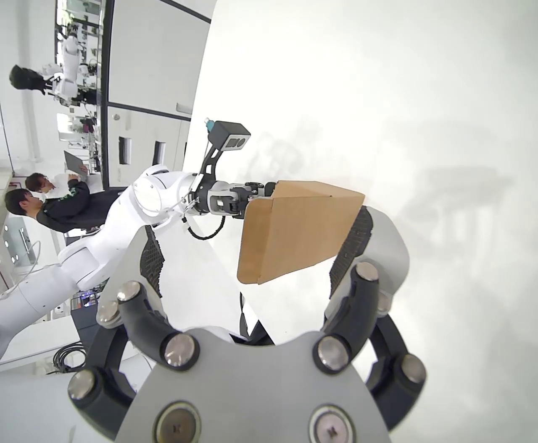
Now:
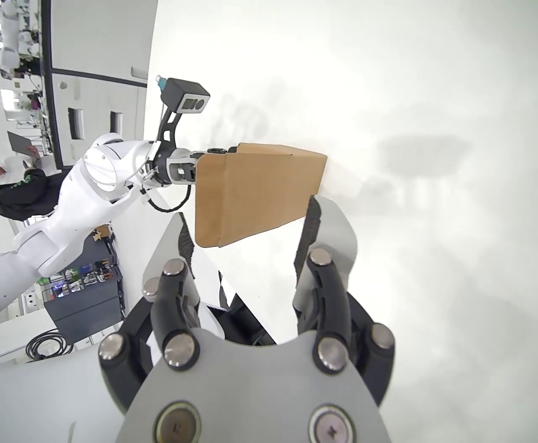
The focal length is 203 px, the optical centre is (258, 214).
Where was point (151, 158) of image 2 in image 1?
[193, 190]
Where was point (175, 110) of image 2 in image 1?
[220, 148]
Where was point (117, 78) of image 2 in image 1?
[164, 112]
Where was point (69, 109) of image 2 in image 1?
[120, 137]
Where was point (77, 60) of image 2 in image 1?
[131, 96]
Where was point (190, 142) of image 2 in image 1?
[227, 174]
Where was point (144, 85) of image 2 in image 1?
[188, 119]
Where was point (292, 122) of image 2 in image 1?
[327, 160]
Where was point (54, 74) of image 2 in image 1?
[109, 107]
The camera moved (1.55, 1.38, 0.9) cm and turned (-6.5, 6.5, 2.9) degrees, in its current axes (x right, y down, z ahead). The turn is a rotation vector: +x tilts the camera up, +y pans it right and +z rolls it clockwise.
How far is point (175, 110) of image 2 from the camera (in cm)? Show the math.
In image 1: (220, 148)
Lens distortion: small
Without the rotation = (220, 148) rotated by (6.5, -6.5, -2.9) degrees = (189, 122)
Shift in x = 189 - 175 = 14 px
Pixels from centre = 189 - 258 = -69 px
Depth = (focal length × move right - pixels from centre × move ahead) / shift = (203 × 1.55 - (-69) × 0.9) / 14 = (314.65 - (-62.1)) / 14 = 376.75 / 14 = 26.9 cm
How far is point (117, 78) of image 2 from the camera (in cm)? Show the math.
In image 1: (164, 112)
Lens distortion: too large to triangulate
Depth ≈ 71.5 cm
